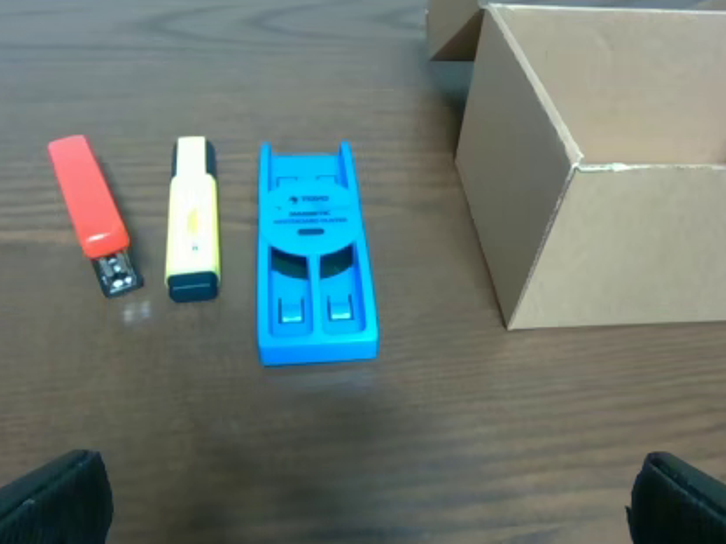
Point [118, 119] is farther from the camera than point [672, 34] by 2.6 in.
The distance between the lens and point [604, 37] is 12.1 in.
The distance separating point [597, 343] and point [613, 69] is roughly 6.3 in.
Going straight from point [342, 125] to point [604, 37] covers 6.6 in.
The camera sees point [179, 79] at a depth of 16.2 in.
